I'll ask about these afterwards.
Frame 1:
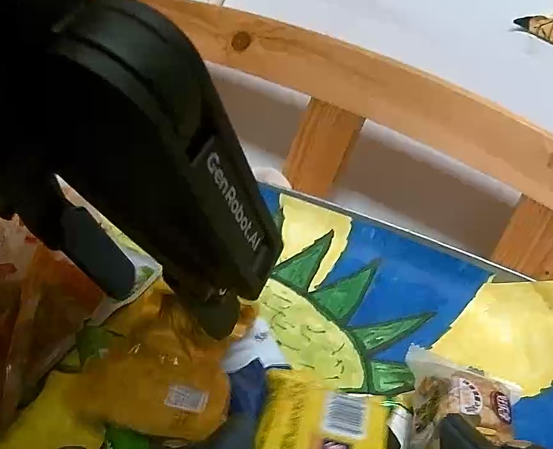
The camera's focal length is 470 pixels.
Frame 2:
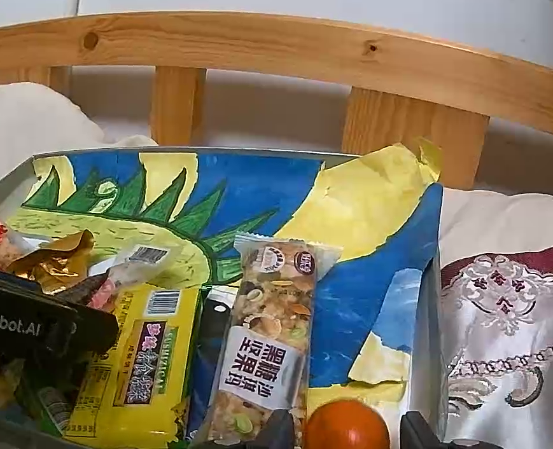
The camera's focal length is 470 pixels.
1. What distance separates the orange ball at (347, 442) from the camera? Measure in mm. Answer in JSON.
{"answer_mm": 121}
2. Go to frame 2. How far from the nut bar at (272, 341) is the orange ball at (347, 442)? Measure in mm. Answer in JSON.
{"answer_mm": 73}
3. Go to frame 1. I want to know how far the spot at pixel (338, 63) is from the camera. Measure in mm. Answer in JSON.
{"answer_mm": 374}
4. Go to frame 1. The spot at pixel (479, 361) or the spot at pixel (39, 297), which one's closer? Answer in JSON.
{"answer": "spot at pixel (39, 297)"}
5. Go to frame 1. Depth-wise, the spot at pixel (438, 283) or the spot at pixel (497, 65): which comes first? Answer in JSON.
{"answer": "spot at pixel (438, 283)"}
